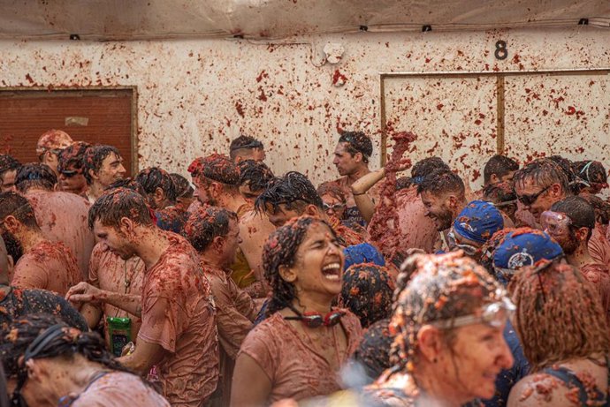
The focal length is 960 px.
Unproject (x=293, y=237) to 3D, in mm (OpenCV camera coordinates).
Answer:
(-53, 150, 4289)

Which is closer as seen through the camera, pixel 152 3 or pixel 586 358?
pixel 586 358

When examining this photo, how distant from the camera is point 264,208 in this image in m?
6.08

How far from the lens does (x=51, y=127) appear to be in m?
10.4

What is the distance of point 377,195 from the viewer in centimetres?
882

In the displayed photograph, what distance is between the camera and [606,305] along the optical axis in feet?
17.4

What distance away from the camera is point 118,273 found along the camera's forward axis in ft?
20.6

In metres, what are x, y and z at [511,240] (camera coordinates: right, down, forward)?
(0.99, 0.18, 4.59)

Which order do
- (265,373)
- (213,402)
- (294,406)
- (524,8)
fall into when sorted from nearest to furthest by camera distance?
1. (294,406)
2. (265,373)
3. (213,402)
4. (524,8)

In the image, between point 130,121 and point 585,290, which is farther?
point 130,121

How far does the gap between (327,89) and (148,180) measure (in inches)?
121

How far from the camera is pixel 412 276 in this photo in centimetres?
329

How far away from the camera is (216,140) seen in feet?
34.0

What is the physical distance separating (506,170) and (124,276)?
4.55 m

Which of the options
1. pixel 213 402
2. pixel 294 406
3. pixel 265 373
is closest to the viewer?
pixel 294 406

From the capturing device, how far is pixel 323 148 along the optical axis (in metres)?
10.3

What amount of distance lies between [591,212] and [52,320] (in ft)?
11.3

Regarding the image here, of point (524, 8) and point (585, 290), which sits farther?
point (524, 8)

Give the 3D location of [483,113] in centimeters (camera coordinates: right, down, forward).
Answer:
(188, -95, 1014)

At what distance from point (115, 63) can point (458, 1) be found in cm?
368

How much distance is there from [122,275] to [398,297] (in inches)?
129

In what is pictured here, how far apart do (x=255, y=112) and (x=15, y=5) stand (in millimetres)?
2741

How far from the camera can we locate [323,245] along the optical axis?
4297 mm
